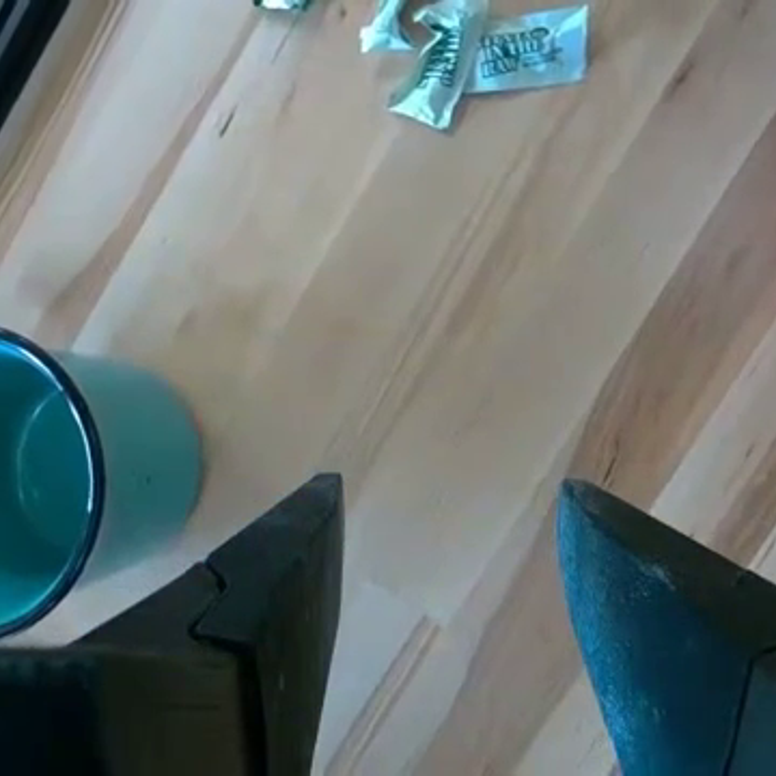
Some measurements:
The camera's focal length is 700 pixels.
Q: Where, left or right, would the teal cup at pixel <11, 473> be in a left-right mirrored copy of the picture?
A: Right
Q: Is the teal cup at pixel <11, 473> closer to the left or right edge of the photo?
A: Left
